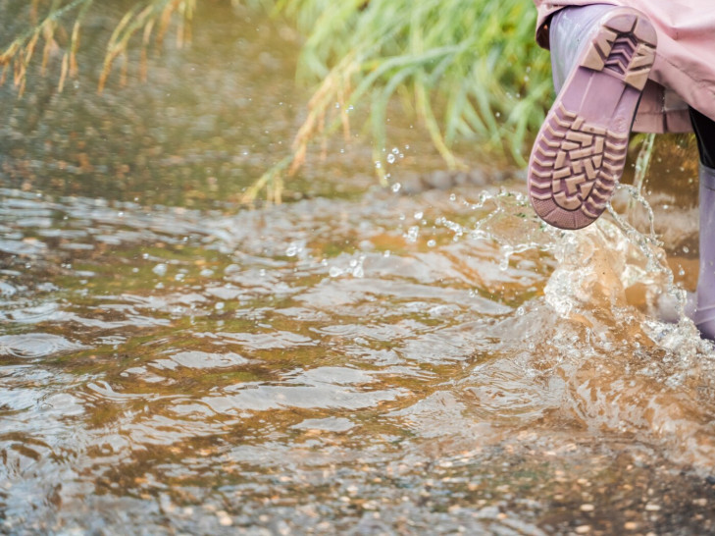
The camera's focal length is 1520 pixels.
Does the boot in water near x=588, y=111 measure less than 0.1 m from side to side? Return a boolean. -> True
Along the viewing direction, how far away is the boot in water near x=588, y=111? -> I'd say 1.2 m.
